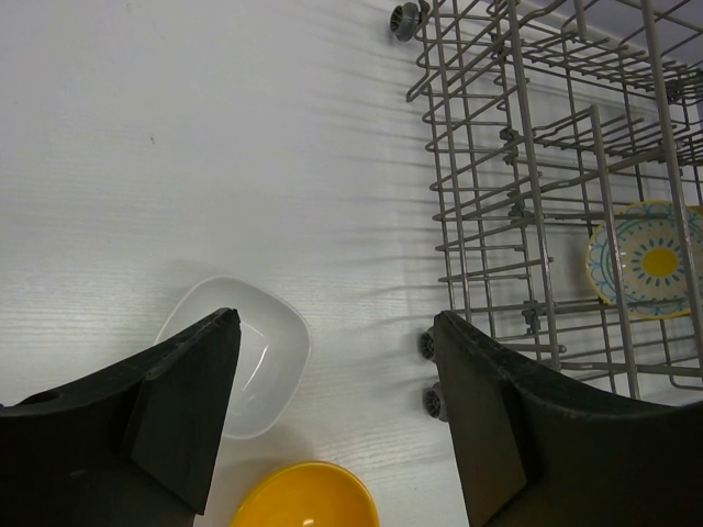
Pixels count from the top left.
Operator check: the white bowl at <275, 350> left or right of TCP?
I'm going with left.
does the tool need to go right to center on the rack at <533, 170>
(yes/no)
Yes.
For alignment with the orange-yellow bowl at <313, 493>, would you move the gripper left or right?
The orange-yellow bowl at <313, 493>? left.
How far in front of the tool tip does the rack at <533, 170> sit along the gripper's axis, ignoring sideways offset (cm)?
Something like 15.2 cm.
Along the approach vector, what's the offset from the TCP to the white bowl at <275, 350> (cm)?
Something like 8.4 cm.
